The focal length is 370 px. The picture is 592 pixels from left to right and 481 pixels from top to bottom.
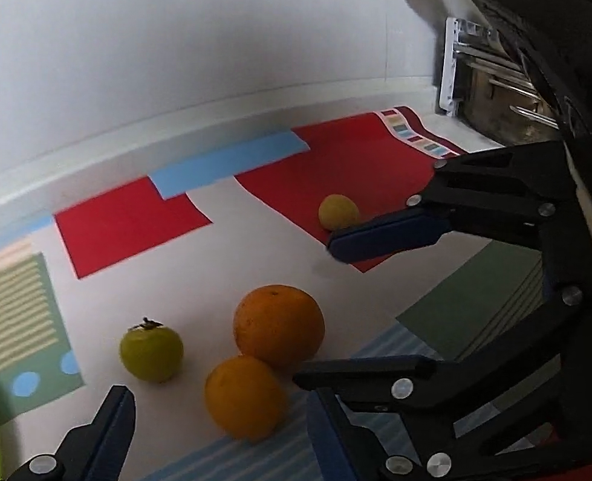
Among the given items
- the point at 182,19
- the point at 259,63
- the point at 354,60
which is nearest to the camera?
the point at 182,19

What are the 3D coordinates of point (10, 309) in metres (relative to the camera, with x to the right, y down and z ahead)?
(-0.186, 0.040, 0.188)

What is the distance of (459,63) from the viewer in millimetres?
507

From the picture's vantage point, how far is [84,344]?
0.174 meters

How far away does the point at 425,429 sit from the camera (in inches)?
3.66

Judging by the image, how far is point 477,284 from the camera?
23.1 centimetres

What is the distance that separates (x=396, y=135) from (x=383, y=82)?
0.354 feet

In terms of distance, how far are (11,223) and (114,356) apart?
0.173 m

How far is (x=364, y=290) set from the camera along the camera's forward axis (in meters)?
0.221

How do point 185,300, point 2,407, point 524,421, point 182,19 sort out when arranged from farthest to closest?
point 182,19 → point 185,300 → point 2,407 → point 524,421

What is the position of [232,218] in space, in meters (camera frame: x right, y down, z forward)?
(-0.048, -0.017, 0.278)

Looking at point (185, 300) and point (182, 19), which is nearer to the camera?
point (185, 300)

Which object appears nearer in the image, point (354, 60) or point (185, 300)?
point (185, 300)

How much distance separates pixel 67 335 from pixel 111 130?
191 millimetres

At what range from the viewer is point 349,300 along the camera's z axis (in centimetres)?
21.3

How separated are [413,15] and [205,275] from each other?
19.78 inches

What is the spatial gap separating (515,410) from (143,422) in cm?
14.8

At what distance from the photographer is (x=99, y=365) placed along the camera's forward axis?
0.163 m

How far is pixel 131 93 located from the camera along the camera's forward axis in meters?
0.284

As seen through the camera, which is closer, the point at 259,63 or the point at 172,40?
the point at 172,40

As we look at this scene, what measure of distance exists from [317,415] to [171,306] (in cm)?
12.7

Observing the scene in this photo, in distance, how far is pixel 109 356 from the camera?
0.169m

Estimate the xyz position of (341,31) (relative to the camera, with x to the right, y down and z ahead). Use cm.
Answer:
(6.6, -25.5, 40.1)
